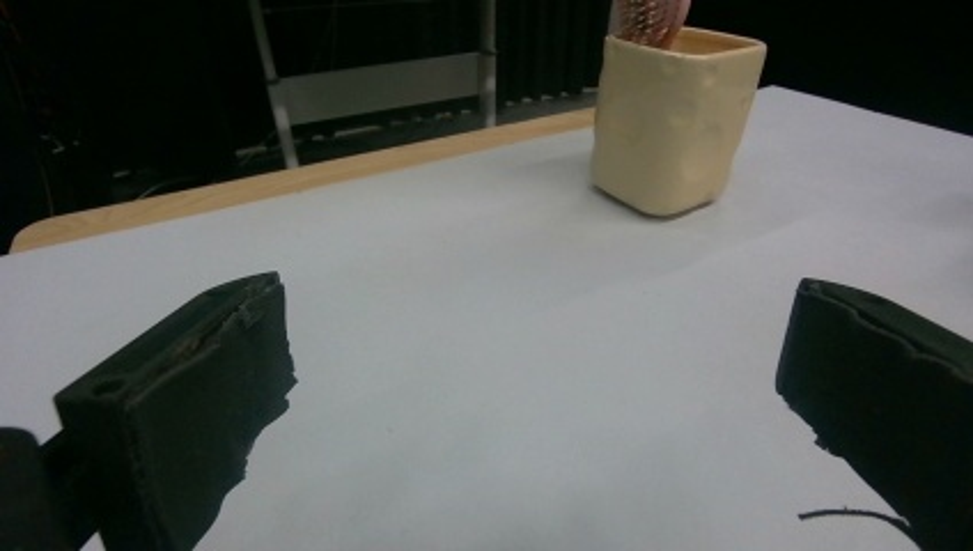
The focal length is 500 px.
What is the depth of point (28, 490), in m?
0.047
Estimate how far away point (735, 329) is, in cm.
26.2
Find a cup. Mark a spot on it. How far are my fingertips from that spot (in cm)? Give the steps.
Where the fingertips would meet: at (528, 309), depth ≈ 11.4 cm
Cup: at (675, 118), depth ≈ 30.8 cm
Ahead = object depth - fingertip depth = 30.8 - 11.4 = 19.4 cm
Right of the fingertips ≈ 10.8 cm
Down from the fingertips ≈ -10.5 cm
Total distance = sqrt(ahead^2 + right^2 + down^2) = sqrt(19.4^2 + 10.8^2 + (-10.5)^2) = 24.6 cm
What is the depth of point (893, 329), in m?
0.069
